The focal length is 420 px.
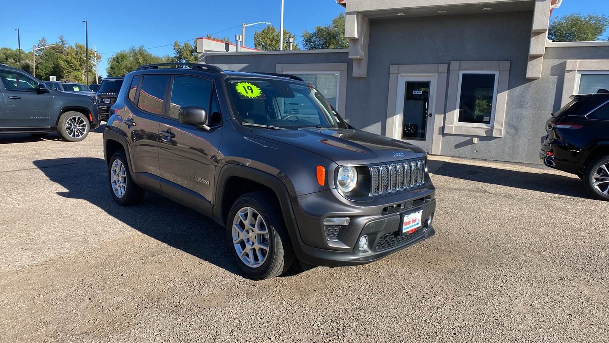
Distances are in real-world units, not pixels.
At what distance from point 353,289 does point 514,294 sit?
4.42 ft

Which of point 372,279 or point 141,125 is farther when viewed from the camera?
point 141,125

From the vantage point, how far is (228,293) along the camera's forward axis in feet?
11.1

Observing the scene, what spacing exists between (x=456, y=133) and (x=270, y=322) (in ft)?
31.3

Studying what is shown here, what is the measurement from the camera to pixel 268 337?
2809 mm

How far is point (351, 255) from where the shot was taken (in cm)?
316

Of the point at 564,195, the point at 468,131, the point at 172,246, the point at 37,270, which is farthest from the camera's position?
the point at 468,131

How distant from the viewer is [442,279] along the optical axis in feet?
12.3

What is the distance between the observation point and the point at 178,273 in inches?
146

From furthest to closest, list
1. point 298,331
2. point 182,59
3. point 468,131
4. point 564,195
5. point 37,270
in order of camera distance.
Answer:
point 182,59
point 468,131
point 564,195
point 37,270
point 298,331

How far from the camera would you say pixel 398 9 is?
10.6 m

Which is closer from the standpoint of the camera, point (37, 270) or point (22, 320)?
point (22, 320)

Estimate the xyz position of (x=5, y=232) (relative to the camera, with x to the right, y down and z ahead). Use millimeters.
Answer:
(-3256, 666, 4551)

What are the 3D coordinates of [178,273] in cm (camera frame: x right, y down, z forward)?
(-112, 91, 371)

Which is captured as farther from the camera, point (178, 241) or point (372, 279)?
point (178, 241)

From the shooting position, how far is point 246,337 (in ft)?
9.21

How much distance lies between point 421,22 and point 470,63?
1744 mm

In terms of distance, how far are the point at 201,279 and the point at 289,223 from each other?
1025 mm

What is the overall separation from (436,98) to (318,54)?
3726 millimetres

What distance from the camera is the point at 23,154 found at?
9.36m

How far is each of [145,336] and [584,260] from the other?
13.8 ft

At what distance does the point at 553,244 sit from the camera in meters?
4.75

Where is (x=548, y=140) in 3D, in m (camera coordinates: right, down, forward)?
(4.46, -0.57, 7.64)
